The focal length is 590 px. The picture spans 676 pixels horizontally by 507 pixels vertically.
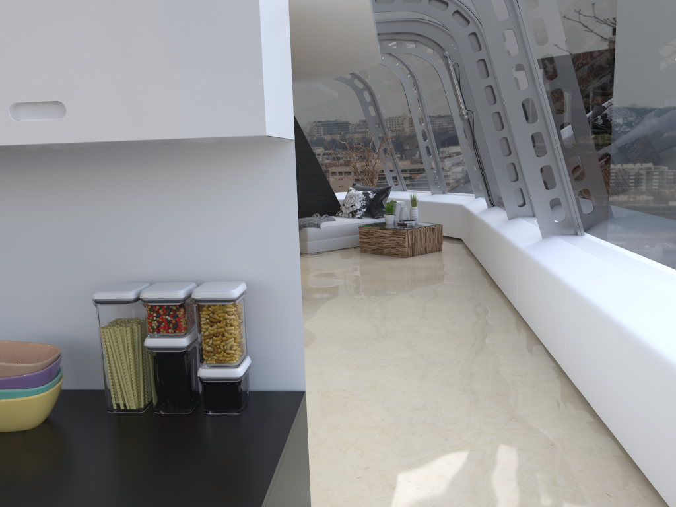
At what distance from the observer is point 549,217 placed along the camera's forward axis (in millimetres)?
5120

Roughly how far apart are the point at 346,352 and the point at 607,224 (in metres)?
2.15

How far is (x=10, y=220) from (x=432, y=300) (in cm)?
480

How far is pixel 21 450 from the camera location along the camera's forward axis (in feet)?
4.26

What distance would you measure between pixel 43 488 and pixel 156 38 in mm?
901

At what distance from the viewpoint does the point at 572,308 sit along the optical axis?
11.8ft

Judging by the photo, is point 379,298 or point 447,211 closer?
point 379,298

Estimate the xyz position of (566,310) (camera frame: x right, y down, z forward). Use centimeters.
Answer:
(145, 36, 373)

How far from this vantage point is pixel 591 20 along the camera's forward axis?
3.42 metres

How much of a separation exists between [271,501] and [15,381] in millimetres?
663

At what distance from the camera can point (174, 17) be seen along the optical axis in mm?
1122

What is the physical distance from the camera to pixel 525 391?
143 inches

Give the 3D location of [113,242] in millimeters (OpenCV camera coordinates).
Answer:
(-601, -29, 1571)

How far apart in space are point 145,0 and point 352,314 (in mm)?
4570

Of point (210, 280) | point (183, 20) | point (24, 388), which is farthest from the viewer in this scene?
point (210, 280)

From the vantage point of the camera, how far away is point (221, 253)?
1.55 m

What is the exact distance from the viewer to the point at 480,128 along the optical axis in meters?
7.93

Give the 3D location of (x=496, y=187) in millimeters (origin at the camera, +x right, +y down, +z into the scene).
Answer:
(2179, -911, 8035)

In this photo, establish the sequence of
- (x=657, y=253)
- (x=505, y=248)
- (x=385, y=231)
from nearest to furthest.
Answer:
(x=657, y=253), (x=505, y=248), (x=385, y=231)

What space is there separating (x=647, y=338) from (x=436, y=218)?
7925 millimetres

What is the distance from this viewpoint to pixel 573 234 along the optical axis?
5.12 metres

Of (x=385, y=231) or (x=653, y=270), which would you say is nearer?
(x=653, y=270)

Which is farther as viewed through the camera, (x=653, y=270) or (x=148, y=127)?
(x=653, y=270)
